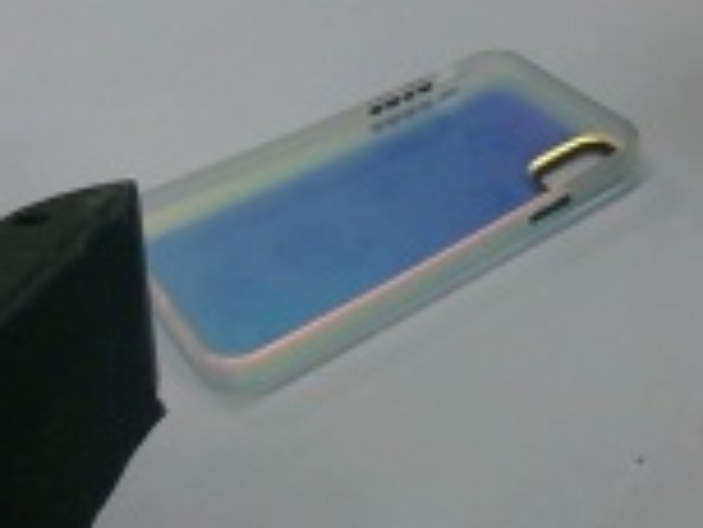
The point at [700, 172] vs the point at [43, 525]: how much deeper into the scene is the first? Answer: 22.4 centimetres
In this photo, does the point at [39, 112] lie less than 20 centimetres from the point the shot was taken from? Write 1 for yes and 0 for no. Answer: 0
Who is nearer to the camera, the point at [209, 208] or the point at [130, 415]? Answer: the point at [130, 415]
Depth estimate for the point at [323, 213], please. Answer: 29.9 centimetres
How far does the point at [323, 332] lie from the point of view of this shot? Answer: 26.6 centimetres
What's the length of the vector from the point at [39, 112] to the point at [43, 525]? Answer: 28.5 centimetres
